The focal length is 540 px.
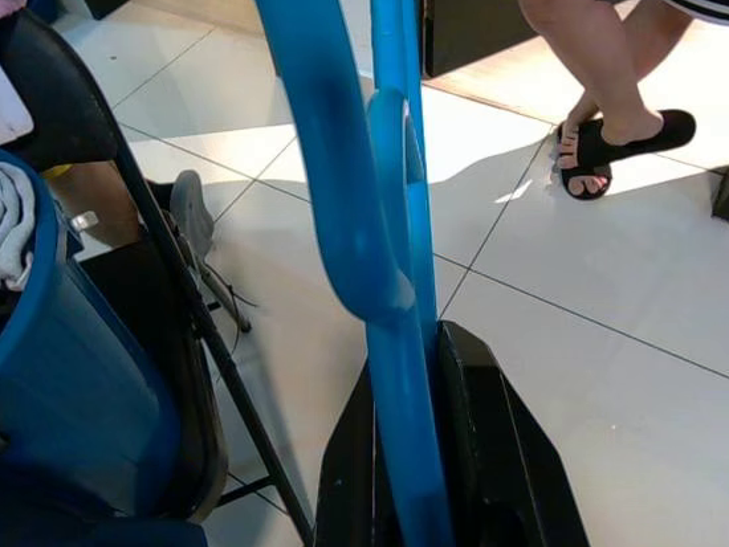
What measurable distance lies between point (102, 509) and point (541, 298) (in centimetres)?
83.0

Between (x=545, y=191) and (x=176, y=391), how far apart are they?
899mm

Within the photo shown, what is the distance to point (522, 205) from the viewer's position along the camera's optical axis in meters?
1.15

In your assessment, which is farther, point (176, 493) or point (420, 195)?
point (176, 493)

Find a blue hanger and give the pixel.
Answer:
(390, 209)

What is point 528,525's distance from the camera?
0.202 ft

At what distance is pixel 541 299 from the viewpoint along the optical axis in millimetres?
1016

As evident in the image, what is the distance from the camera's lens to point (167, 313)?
64.1 centimetres

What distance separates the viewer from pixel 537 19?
2.631 feet

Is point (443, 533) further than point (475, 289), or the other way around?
point (475, 289)

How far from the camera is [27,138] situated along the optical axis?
1.711ft

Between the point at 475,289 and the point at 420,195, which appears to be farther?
the point at 475,289

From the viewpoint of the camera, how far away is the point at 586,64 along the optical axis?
2.815ft

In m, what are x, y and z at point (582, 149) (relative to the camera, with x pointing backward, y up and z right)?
(-1.112, 0.264, 0.462)

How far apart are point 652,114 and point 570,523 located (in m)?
1.10

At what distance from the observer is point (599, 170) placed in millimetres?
1126

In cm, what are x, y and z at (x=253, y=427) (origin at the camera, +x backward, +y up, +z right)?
(-74.4, -21.1, -15.2)

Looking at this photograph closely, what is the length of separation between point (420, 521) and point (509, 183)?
1195 mm
